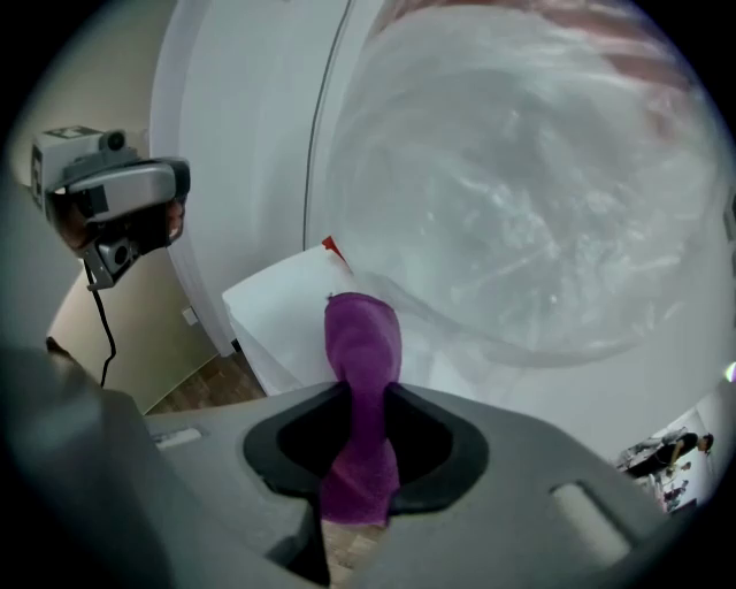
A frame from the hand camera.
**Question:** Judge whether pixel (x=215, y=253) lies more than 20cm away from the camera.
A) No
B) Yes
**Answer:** B)

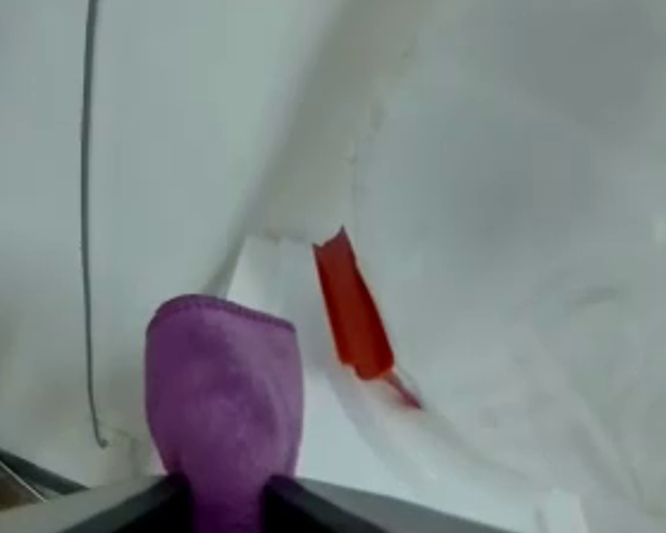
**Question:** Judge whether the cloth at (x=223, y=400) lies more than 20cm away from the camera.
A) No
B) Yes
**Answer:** A)

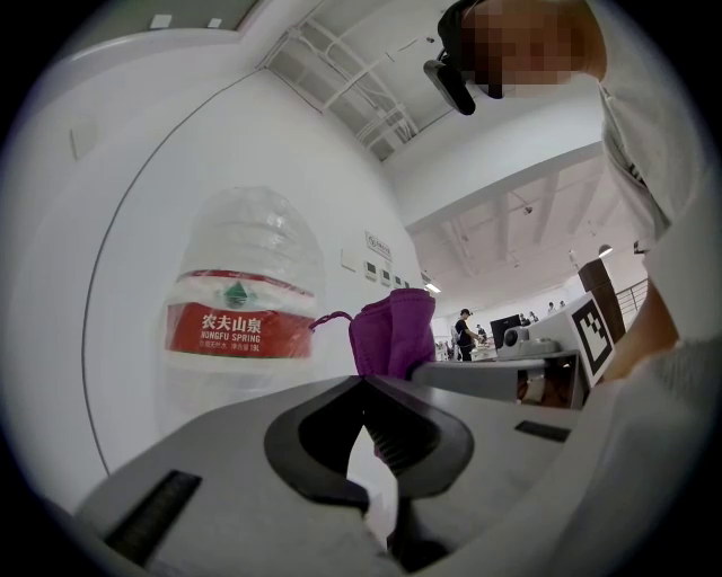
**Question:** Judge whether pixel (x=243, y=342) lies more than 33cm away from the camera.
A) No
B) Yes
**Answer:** A)

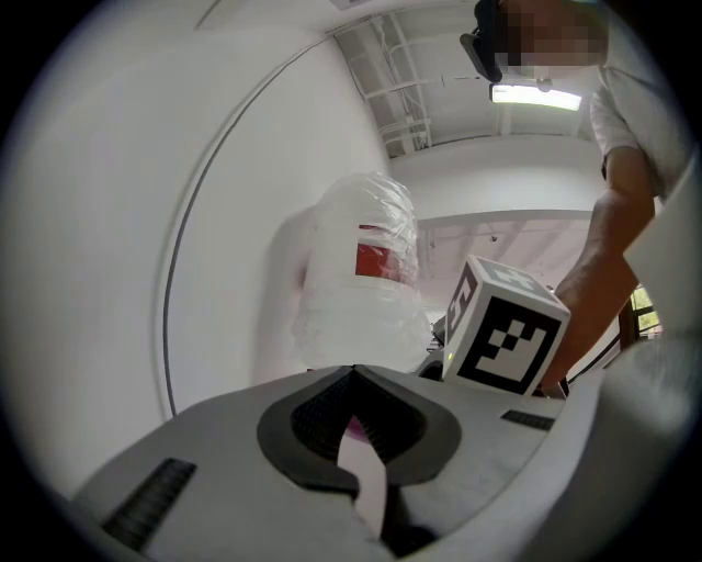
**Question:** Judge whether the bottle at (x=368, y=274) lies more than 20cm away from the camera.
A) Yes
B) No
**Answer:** A)

